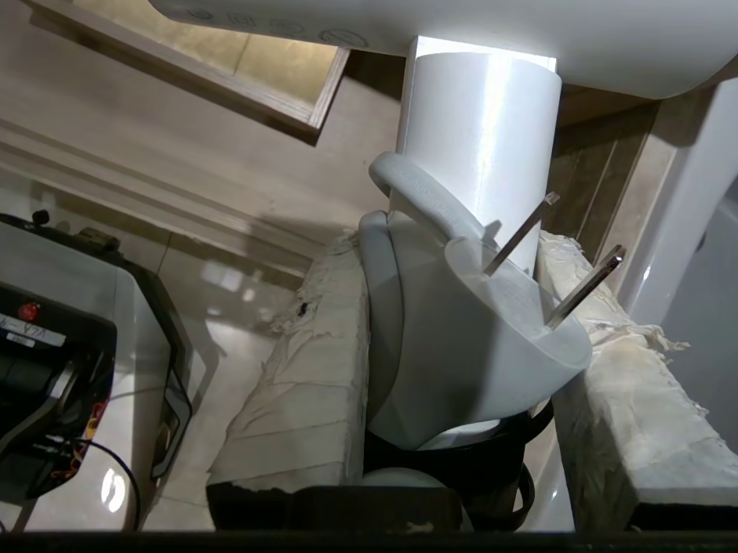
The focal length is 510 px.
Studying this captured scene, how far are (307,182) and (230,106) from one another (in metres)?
0.166

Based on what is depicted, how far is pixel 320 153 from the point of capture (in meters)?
0.849

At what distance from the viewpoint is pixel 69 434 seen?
2.997ft

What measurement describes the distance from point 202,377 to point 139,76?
0.611 m

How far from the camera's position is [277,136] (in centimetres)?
83.6

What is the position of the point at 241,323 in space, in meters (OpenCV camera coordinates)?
(-0.273, 0.100, 1.113)

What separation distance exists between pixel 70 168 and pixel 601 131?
781 mm

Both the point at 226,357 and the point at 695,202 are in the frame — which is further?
the point at 226,357

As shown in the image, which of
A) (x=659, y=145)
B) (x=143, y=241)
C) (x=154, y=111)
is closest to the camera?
(x=659, y=145)

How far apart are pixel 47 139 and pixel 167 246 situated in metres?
0.326

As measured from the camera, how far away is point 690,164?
1.948 feet

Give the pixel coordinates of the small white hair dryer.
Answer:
(479, 149)

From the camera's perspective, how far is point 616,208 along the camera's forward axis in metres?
0.603

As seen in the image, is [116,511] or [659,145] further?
[116,511]

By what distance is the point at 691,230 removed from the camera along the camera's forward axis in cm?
60.4

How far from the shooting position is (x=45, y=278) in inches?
32.30

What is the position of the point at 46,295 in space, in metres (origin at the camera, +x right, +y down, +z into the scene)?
(-0.502, 0.030, 0.825)

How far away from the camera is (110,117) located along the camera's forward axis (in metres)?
0.796
